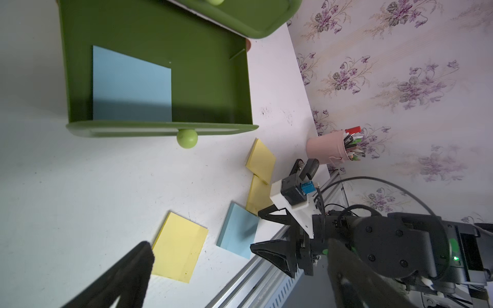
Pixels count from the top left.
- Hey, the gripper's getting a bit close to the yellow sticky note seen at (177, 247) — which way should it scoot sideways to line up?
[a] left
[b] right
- a
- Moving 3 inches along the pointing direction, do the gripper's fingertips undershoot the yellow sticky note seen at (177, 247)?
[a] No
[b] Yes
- b
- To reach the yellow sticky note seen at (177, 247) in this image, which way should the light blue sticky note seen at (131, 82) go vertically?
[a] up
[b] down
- b
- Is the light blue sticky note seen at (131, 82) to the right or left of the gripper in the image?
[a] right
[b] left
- b
